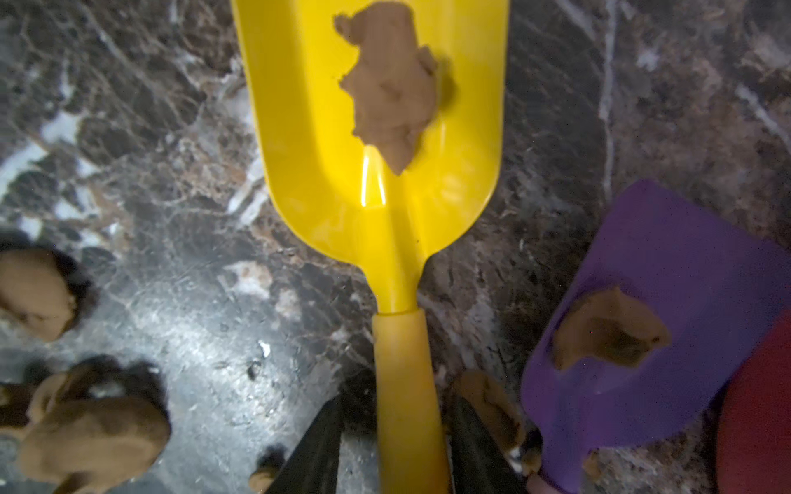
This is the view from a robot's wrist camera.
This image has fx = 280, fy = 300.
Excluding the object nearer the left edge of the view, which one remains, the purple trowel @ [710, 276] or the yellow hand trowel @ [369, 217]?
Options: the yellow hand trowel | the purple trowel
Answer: the purple trowel
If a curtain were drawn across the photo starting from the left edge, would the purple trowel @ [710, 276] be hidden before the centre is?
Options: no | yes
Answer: no
